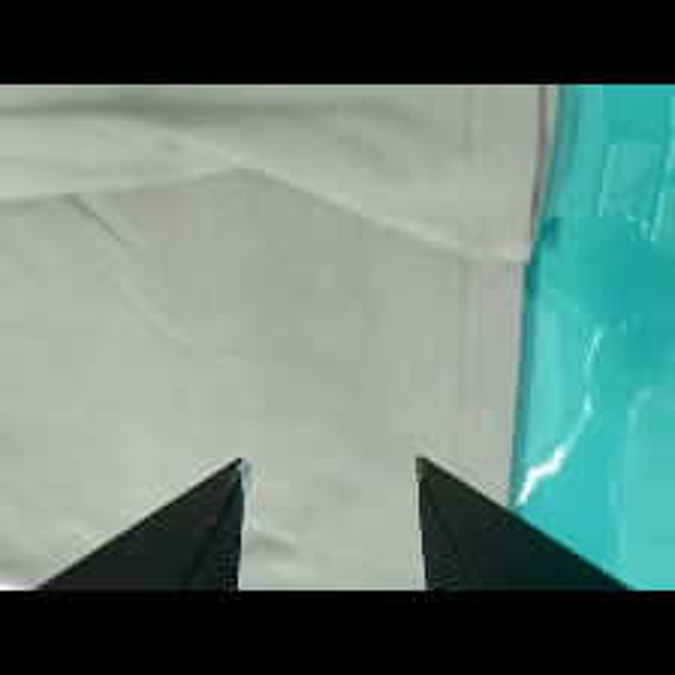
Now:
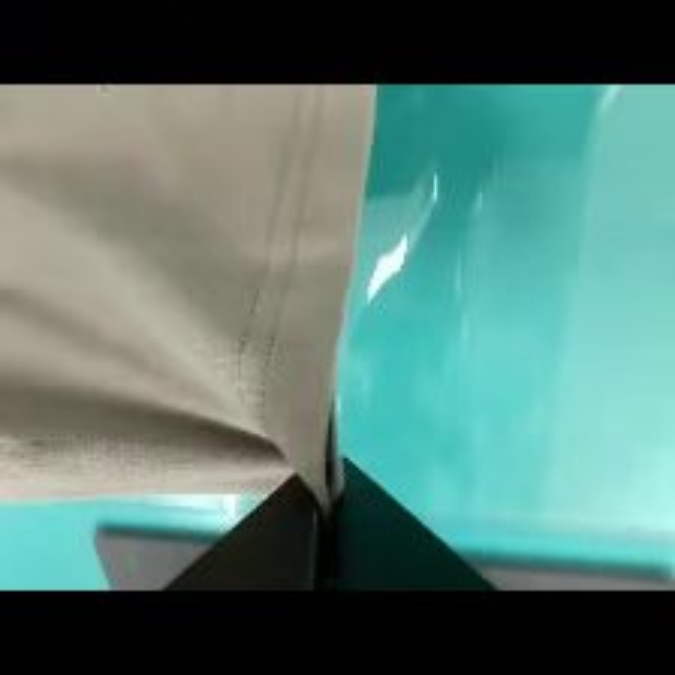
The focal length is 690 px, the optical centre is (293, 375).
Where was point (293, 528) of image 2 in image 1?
on the gripper
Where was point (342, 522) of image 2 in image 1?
on the gripper
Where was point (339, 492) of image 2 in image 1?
on the gripper
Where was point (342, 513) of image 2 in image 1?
on the gripper
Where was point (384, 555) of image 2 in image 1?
on the gripper
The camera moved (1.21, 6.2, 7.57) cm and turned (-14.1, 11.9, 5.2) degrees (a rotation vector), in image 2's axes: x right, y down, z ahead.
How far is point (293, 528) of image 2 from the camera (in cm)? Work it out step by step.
In image 1: it moves with the camera, so can't triangulate
Depth ≈ 12.5 cm
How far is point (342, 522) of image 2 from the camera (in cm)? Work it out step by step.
In image 1: it moves with the camera, so can't triangulate
Depth ≈ 12.9 cm
